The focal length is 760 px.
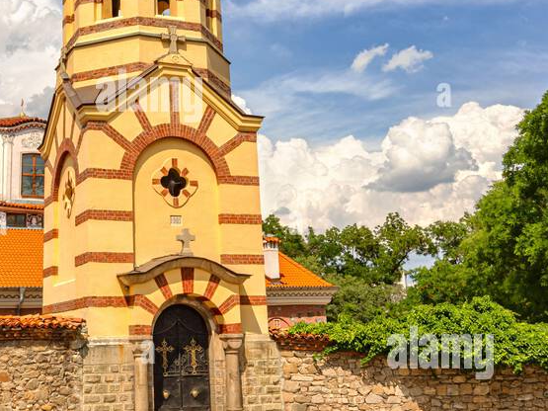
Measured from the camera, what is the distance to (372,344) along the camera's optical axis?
1682 cm

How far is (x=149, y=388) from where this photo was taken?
52.8 ft

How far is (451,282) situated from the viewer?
132 feet

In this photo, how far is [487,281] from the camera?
35.7 metres

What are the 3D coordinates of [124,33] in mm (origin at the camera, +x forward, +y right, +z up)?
(18265, -3666, 4247)

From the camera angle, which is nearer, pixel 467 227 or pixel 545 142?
pixel 545 142

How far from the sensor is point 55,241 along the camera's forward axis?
18.9 metres

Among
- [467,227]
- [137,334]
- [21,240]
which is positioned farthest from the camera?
[467,227]

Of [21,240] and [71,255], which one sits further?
[21,240]

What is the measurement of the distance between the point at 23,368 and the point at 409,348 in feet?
26.3

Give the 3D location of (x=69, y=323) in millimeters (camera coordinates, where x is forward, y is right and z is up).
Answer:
(15631, -4249, -2454)

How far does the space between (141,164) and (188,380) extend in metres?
4.85

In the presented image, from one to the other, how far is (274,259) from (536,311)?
13.0m

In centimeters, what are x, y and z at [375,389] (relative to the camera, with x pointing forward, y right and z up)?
(1710, 205, -385)

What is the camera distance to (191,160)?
17737 millimetres

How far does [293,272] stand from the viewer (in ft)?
93.3

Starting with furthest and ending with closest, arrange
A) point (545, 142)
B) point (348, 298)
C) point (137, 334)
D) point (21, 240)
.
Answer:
point (348, 298) → point (545, 142) → point (21, 240) → point (137, 334)

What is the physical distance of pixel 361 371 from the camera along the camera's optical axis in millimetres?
17152

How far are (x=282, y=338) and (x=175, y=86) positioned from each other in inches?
245

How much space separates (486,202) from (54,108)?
23.3 meters

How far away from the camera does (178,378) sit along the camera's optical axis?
16745 mm

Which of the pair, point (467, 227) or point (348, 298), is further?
point (467, 227)

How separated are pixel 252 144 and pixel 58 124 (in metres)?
4.98
